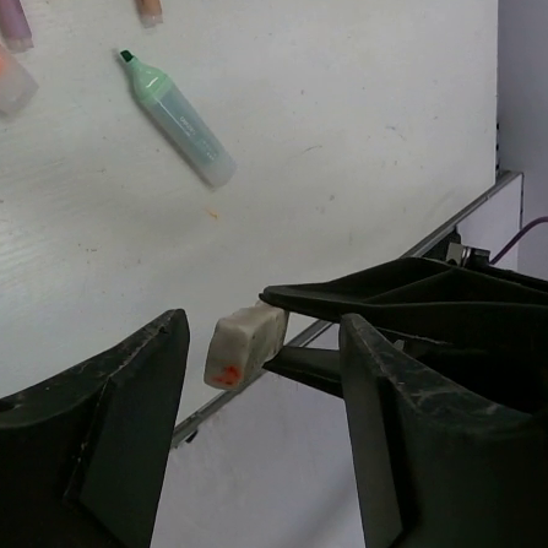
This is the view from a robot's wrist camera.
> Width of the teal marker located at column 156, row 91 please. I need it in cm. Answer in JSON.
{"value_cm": 2.3}
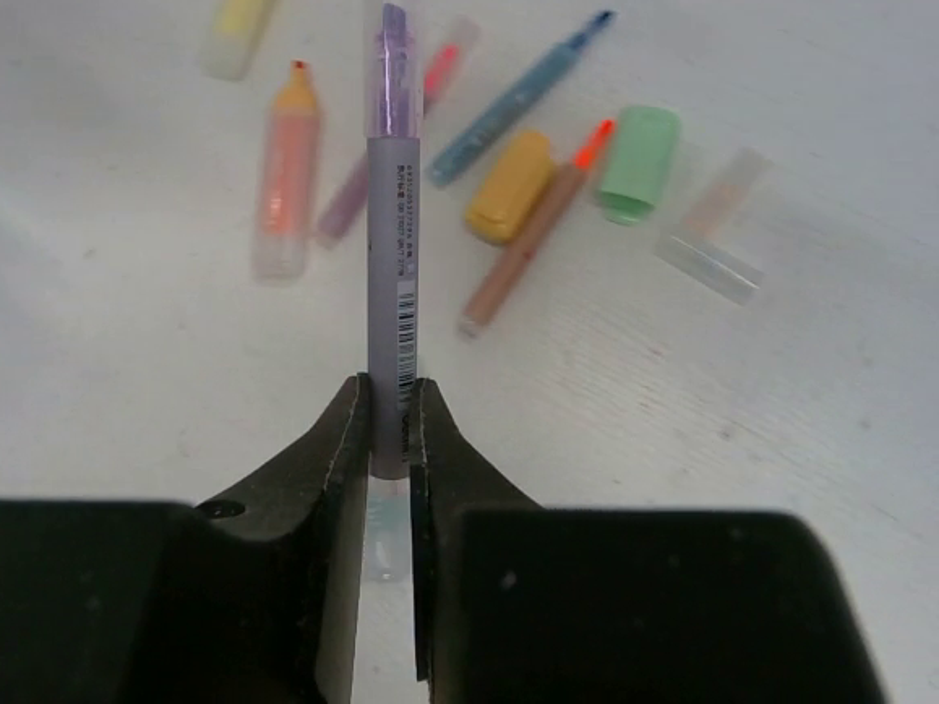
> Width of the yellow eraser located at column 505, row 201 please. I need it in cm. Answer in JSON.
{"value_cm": 2.2}
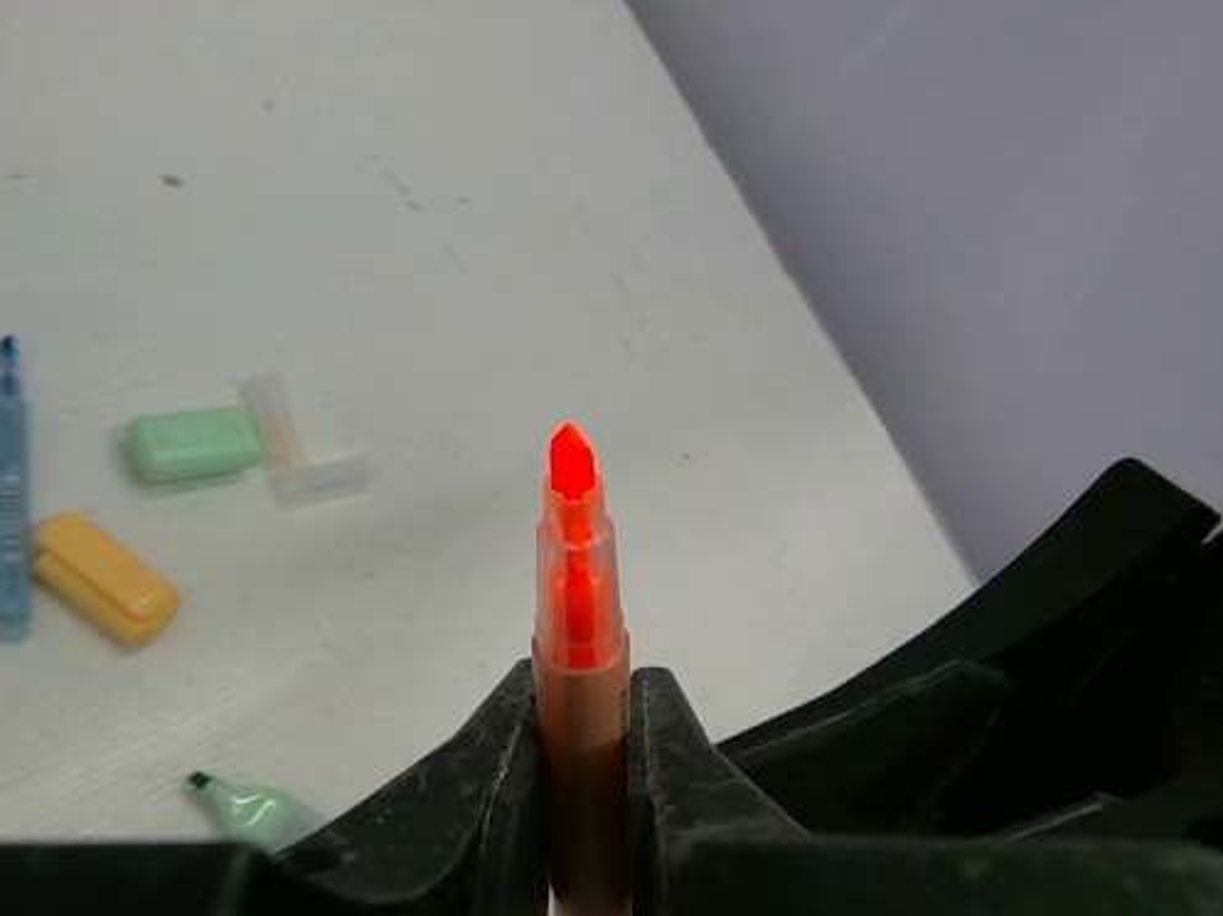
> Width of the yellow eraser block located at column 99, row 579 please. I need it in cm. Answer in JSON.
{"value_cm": 2.3}
